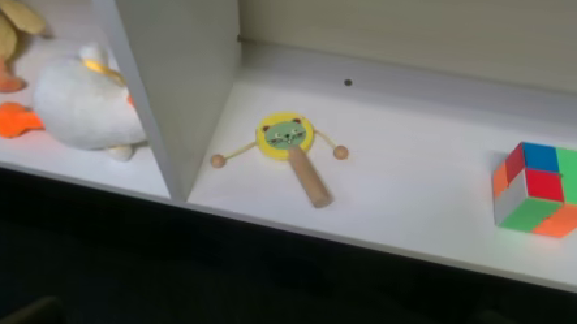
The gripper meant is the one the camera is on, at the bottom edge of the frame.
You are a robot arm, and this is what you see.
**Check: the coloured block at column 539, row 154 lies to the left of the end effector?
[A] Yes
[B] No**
B

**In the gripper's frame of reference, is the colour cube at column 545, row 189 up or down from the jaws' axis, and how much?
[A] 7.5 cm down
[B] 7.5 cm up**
A

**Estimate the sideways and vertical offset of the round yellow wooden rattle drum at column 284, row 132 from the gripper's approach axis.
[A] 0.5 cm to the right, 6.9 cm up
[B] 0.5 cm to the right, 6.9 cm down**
B

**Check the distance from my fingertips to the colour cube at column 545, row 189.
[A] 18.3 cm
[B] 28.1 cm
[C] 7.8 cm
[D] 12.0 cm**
B

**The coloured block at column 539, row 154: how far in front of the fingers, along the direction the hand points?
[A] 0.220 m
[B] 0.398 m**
A

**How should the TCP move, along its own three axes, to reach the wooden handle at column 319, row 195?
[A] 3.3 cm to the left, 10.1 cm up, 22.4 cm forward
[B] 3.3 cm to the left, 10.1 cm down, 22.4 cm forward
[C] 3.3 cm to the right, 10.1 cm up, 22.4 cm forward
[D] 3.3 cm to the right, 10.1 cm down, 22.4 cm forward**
D

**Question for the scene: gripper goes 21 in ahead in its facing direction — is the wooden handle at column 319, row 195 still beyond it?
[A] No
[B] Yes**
A

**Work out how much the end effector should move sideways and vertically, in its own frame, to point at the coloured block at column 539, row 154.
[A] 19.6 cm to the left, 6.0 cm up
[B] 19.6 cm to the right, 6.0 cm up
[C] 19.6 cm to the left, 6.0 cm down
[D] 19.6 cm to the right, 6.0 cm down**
D

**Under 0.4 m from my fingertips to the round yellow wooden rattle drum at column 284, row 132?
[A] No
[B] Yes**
B

